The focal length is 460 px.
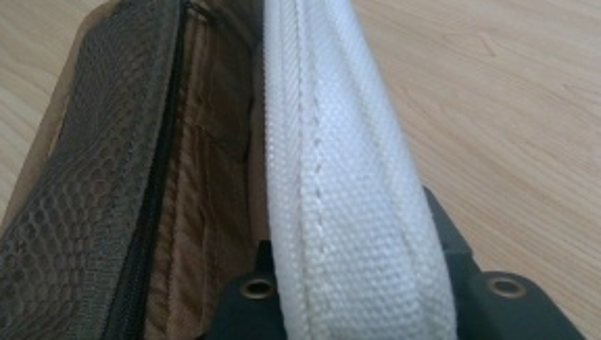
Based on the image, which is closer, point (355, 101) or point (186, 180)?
point (355, 101)

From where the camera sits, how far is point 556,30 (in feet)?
0.810

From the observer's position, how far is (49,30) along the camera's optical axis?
297 mm

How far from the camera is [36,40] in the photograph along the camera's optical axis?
11.47 inches

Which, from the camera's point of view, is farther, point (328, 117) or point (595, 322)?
point (595, 322)

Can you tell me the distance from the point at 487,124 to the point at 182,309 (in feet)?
0.521

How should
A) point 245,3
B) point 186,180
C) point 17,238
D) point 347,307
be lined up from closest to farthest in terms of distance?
point 347,307 → point 17,238 → point 186,180 → point 245,3

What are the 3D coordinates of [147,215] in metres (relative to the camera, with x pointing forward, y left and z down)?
(0.126, 0.042, 0.013)

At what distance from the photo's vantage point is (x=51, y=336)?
0.089 m

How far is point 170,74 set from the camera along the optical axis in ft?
0.530

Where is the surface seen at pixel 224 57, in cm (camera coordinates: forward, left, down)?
(19.5, 3.2, -4.7)

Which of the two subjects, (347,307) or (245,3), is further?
(245,3)

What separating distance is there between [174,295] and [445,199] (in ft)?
0.374

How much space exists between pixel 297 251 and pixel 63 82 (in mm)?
167

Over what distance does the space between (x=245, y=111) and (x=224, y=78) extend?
0.016m

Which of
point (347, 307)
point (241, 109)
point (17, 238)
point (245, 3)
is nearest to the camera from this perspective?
point (347, 307)

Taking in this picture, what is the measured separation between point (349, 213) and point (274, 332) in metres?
0.021

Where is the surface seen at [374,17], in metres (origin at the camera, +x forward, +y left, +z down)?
(0.271, -0.044, -0.090)

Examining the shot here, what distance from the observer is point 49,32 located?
0.296 metres

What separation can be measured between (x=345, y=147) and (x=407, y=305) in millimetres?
25

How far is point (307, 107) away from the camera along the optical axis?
0.073 meters

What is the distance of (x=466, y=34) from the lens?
9.92 inches

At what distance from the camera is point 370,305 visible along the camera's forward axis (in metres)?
0.063
